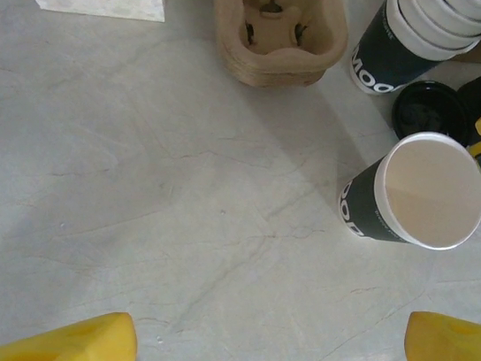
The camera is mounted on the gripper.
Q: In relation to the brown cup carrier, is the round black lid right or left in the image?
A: right
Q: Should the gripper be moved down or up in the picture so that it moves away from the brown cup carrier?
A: down
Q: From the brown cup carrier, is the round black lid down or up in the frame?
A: down
